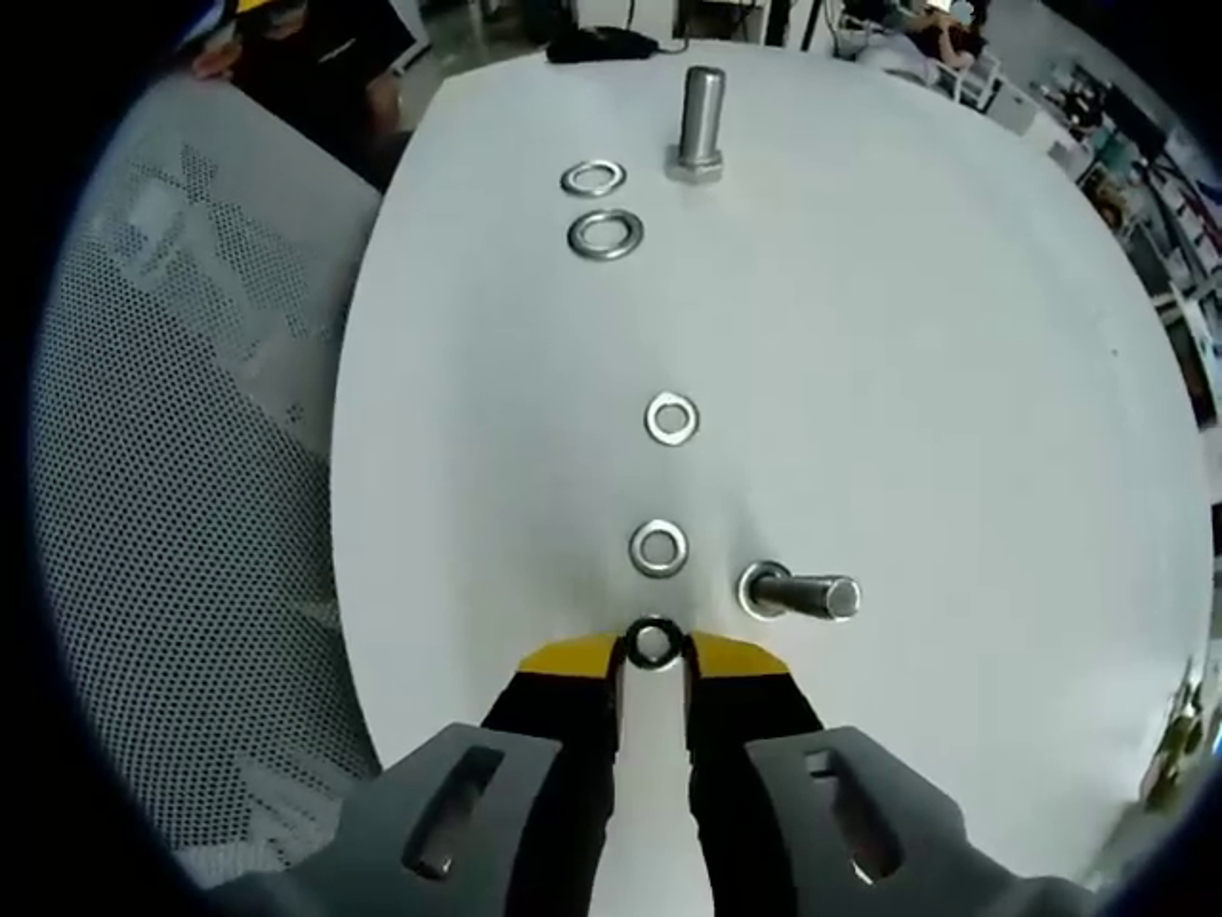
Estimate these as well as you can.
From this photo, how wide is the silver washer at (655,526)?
1.9 cm
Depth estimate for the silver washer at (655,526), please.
13.3 cm
